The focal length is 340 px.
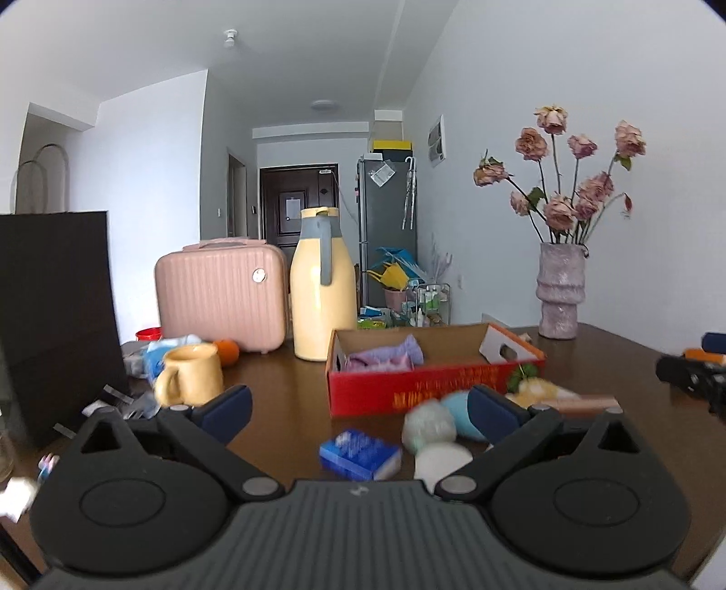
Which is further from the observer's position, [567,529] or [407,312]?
[407,312]

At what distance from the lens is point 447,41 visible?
1.77 metres

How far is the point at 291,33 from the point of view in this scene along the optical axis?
1.98 metres

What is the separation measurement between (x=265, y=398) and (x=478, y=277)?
158.2 cm

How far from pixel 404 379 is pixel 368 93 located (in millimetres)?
3722

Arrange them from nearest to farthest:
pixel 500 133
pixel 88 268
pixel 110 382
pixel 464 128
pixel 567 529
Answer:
pixel 567 529, pixel 88 268, pixel 110 382, pixel 500 133, pixel 464 128

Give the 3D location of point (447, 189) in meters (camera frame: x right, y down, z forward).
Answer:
(0.612, -0.818, 2.255)

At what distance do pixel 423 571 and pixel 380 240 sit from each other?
330.6 cm

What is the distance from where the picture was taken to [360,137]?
4.54 meters

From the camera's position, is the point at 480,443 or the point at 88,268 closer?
the point at 480,443

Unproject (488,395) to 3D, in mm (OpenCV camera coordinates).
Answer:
(47, 34, 117)

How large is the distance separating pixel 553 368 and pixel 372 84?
3.44 meters

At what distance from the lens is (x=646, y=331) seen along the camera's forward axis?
637mm

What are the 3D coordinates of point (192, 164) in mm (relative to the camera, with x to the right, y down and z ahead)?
(-1467, -1221, 2508)

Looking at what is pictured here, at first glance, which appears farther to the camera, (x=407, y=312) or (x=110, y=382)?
(x=407, y=312)

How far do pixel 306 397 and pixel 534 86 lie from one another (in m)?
1.34

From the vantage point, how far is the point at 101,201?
2471 mm

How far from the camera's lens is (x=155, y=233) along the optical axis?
2.58 meters

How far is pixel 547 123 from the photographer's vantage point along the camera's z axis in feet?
1.87

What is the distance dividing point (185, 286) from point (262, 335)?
8.02 inches

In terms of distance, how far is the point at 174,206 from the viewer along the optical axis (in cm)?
256.0

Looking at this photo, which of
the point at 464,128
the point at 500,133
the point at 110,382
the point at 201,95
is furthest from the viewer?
the point at 201,95

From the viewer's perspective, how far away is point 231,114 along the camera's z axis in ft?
10.47
